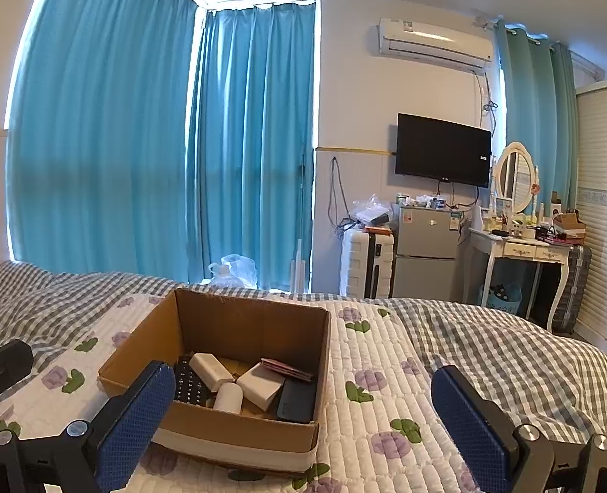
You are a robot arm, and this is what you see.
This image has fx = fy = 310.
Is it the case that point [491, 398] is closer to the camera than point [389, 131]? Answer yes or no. Yes.
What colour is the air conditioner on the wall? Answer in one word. White
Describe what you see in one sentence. An open cardboard box holding several small objects sits on a floral quilted bed cover in a bedroom, with two gripper jaws at the edges of the view.
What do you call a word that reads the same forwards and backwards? A palindrome
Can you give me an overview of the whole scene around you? You are in a bedroom, facing a bed with a box of small items on top of its floral and checked bedding. Behind the bed are long curtains, a suitcase, a small fridge and a dressing table with an oval mirror. A television and an air conditioner are mounted on the wall.
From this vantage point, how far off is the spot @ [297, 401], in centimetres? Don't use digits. Thirty-two centimetres.
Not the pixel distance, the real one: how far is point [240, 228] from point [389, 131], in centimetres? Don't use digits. One hundred thirty-two centimetres.
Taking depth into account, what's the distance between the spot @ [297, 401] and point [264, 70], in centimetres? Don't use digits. Two hundred thirty-seven centimetres.
